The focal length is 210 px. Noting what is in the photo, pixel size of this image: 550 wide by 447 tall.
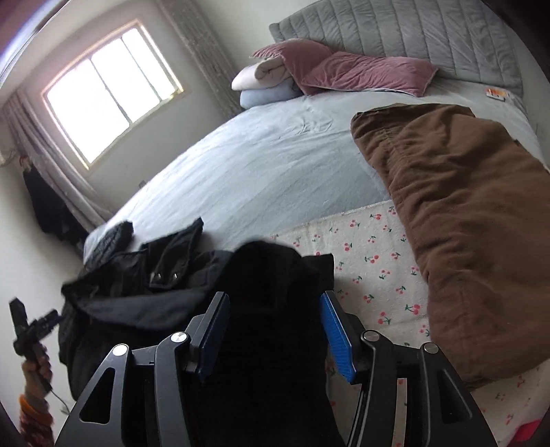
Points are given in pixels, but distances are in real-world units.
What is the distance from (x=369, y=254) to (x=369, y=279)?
0.122 feet

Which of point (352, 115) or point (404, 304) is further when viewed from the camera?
point (352, 115)

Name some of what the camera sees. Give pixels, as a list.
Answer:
- brown folded fleece garment [463, 224]

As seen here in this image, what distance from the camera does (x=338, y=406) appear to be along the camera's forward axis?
158mm

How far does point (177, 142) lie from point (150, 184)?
1.160m

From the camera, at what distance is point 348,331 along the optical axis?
80 millimetres

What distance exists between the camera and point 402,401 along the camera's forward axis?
0.132m

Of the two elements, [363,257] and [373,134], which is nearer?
[363,257]

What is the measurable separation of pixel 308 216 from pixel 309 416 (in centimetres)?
29.7

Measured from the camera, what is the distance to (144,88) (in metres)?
1.545

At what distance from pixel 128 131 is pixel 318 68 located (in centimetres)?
193.5

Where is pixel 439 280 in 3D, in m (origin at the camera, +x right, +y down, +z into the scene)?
(0.164, 0.040, 0.163)

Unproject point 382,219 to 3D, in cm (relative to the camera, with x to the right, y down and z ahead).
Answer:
(15.8, -3.1, 28.6)

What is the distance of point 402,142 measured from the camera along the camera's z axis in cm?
32.0

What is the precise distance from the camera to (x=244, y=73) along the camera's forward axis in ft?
3.513

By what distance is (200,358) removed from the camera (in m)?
0.066

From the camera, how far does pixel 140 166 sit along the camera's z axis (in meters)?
1.826

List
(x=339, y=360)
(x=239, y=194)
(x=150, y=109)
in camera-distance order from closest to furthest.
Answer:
1. (x=339, y=360)
2. (x=239, y=194)
3. (x=150, y=109)
